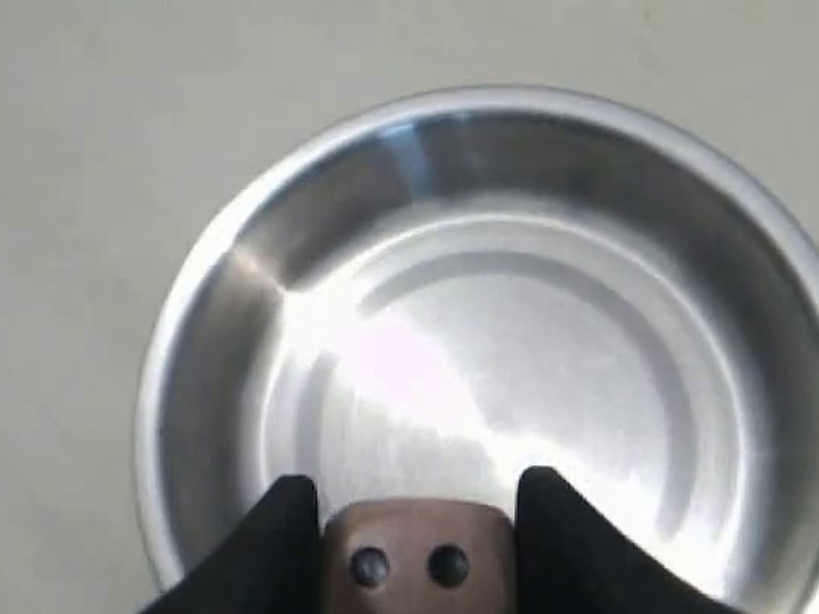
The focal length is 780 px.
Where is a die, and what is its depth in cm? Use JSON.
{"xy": [420, 583], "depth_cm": 10.8}
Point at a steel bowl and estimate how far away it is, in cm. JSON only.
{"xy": [478, 284], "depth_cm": 23.9}
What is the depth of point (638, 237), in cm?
22.5
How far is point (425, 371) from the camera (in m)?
0.24
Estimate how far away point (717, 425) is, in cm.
21.4
